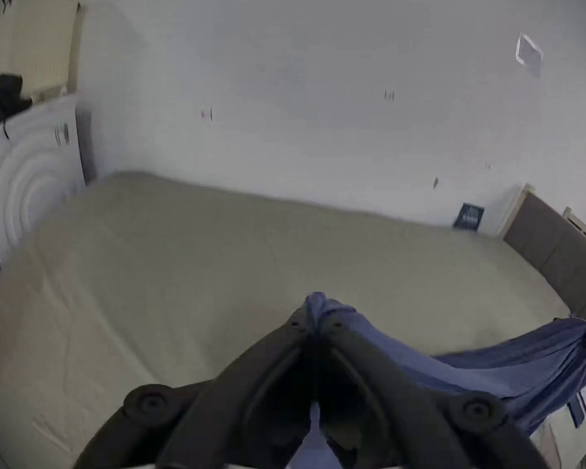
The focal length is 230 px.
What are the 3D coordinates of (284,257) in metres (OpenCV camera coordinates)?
(-0.023, 0.062, 0.615)

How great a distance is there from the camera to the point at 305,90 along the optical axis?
2.293 feet

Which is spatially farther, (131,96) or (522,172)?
(522,172)

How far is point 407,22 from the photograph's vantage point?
51.4 cm

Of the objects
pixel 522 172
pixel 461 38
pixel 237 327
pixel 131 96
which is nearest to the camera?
pixel 237 327

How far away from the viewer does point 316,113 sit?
2.444ft

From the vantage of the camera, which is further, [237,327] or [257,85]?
[257,85]

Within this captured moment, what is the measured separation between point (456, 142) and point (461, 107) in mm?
156

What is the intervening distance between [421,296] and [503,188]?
2.985 ft

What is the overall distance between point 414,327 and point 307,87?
797mm

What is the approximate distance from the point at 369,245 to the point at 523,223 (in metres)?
0.942

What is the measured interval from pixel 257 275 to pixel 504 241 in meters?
1.291

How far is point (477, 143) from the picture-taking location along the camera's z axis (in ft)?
2.494

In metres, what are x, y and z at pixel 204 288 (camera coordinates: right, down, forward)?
(-0.192, 0.119, 0.479)

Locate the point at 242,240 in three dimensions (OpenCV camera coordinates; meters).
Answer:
(-0.139, 0.018, 0.640)

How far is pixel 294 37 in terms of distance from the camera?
586mm

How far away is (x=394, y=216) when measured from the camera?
0.957 metres

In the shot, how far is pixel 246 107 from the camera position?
2.417 feet

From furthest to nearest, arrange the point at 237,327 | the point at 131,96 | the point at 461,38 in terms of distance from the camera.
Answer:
the point at 131,96
the point at 461,38
the point at 237,327

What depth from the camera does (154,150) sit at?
82.3 cm

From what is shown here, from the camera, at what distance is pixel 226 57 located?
2.064ft

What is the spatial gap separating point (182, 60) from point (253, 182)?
0.553 metres

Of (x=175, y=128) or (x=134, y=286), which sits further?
(x=175, y=128)
